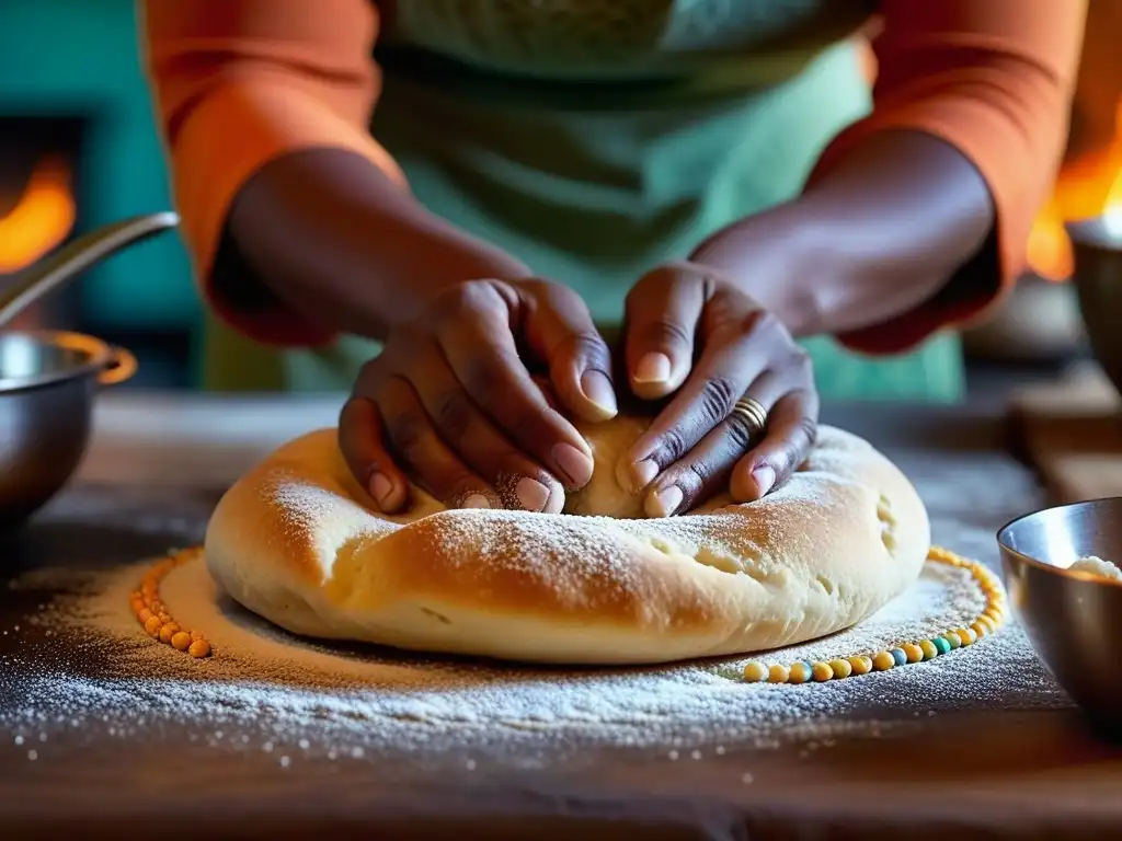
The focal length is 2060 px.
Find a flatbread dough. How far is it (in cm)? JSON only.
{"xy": [570, 559], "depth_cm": 76.5}
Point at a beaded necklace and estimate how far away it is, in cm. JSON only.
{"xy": [755, 667], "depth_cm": 77.4}
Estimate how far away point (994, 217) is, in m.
1.089
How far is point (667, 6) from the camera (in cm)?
111.2
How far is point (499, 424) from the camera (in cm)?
84.4
